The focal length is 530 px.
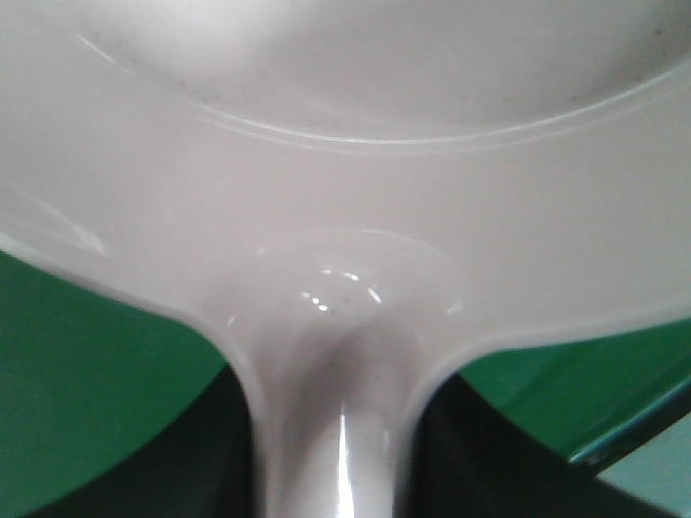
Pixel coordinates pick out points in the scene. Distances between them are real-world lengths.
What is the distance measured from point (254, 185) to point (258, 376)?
0.160ft

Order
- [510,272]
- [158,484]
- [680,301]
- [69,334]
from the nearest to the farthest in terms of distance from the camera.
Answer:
[158,484], [510,272], [680,301], [69,334]

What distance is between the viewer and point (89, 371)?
0.237 meters

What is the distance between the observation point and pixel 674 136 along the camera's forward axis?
0.386ft

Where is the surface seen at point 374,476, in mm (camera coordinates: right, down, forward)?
(5, 30, 66)

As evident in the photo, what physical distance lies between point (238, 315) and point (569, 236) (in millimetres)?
71

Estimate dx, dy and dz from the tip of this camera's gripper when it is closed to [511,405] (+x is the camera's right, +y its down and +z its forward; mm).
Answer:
(68, 35, 84)

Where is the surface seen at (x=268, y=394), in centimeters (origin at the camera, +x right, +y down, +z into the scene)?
(-1.2, 3.0, 10.0)

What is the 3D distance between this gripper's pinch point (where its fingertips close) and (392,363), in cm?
1.6

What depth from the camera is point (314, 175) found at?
133mm

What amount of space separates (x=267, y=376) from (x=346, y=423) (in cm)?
1.8

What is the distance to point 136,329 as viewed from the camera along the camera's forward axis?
0.215 meters

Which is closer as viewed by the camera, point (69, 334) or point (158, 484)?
point (158, 484)

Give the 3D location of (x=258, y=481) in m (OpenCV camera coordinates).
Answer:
(-0.009, 0.030, 0.064)

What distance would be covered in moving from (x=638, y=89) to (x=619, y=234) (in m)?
0.046

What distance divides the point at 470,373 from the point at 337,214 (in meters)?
0.093

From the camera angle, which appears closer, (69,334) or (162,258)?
(162,258)

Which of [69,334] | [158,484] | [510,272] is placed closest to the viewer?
[158,484]

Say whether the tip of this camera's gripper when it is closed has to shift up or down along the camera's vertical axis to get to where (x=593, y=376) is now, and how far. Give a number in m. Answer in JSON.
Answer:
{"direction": "down", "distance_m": 0.022}

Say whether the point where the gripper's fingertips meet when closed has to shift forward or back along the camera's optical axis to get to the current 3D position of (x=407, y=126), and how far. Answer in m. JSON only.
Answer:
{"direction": "forward", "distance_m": 0.033}

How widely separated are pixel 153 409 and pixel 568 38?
0.722 feet

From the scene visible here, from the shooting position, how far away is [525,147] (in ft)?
0.411

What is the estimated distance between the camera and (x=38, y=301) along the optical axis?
0.708 ft

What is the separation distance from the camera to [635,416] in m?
0.197

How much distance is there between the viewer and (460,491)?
0.066 meters

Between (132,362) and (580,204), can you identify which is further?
(132,362)

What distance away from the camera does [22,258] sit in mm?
164
